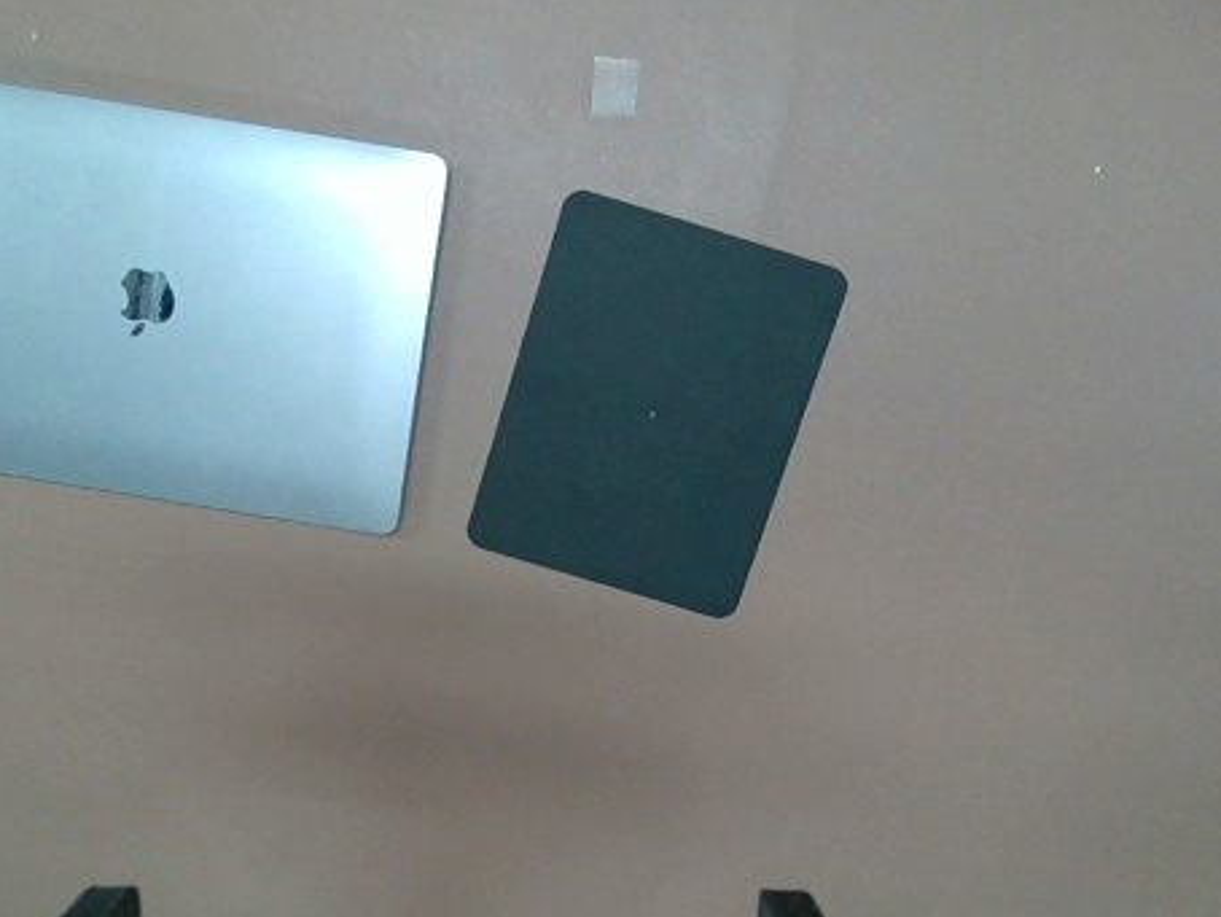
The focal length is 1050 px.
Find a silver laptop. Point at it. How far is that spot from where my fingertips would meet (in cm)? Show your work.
Where the fingertips would meet: pixel (451, 913), depth ≈ 16.4 cm
Silver laptop: pixel (160, 305), depth ≈ 57.3 cm
Forward = object depth − fingertip depth = 57.3 − 16.4 = 40.9 cm
Right of the fingertips ≈ -18.6 cm
Down from the fingertips ≈ -18.1 cm
Total distance = √(forward² + right² + down²) = √(40.9² + (-18.6)² + (-18.1)²) = 48.4 cm
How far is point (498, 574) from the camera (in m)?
0.606
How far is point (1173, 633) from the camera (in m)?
0.604
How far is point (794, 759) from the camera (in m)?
0.622
